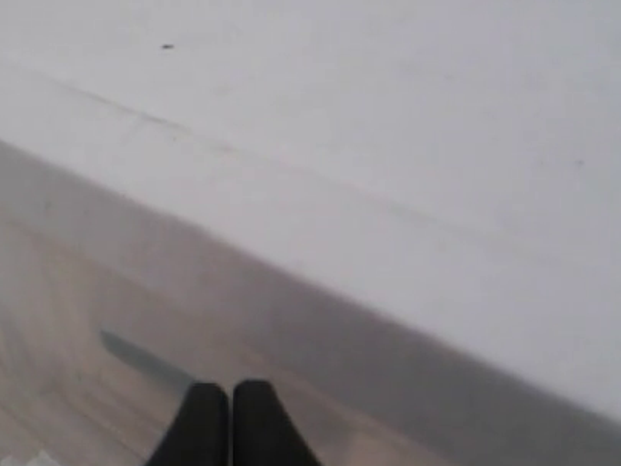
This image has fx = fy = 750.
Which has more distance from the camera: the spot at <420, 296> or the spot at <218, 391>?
the spot at <218, 391>

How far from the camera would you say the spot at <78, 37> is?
16 centimetres

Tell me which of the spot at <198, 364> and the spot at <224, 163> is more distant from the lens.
the spot at <198, 364>

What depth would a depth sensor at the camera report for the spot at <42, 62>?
15 centimetres

